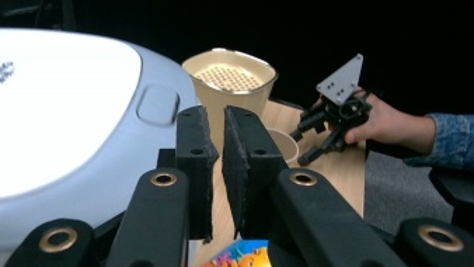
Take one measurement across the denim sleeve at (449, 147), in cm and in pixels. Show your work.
Actual size ≈ 8.3 cm
Endpoints: (447, 167), (453, 115)
Size in pixels = √((453 - 447)² + (167 - 115)²) = 52 px
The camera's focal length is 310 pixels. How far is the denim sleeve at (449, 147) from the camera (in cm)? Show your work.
Distance from the camera = focal length × actual size / size in pixels = 310 × 8.3 / 52 = 49.5 cm
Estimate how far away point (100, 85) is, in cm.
17.7
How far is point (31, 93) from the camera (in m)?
0.16
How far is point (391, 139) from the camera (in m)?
0.49
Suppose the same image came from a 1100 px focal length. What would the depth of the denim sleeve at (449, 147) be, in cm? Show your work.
Distance from the camera = focal length × actual size / size in pixels = 1100 × 8.3 / 52 = 175.6 cm
